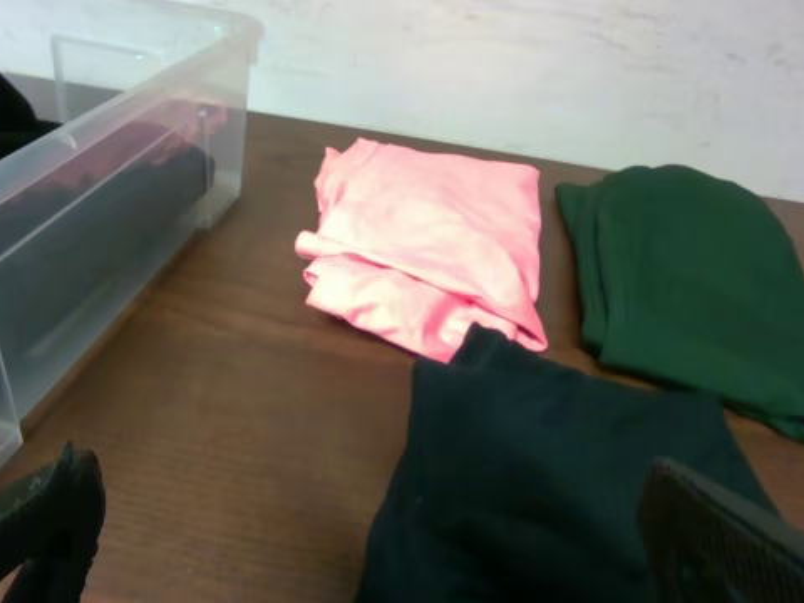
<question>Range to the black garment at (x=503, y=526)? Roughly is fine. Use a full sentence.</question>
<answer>Looking through the camera, the black garment at (x=503, y=526) is about 22 centimetres away.</answer>
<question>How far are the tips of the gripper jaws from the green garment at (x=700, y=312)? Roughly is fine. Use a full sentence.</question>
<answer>Distance from the claw tips to the green garment at (x=700, y=312) is estimated at 32 centimetres.</answer>
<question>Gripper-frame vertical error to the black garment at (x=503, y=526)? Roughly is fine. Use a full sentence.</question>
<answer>In the end effector's frame, the black garment at (x=503, y=526)'s up/down displacement from the approach line is 11 centimetres down.</answer>
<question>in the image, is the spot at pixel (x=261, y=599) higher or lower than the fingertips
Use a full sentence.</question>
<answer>In the image, the spot at pixel (x=261, y=599) appears lower than the fingertips.</answer>
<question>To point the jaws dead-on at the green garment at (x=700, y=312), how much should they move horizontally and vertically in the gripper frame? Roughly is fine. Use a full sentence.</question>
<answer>In the gripper frame, pointing the fingers straight at the green garment at (x=700, y=312) calls for a shift of 21 centimetres right and 8 centimetres down.</answer>
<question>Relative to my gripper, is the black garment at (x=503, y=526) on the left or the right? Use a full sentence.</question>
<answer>To grasp the black garment at (x=503, y=526), the jaws have to slide right.</answer>
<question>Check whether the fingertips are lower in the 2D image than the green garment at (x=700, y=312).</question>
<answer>Yes.</answer>
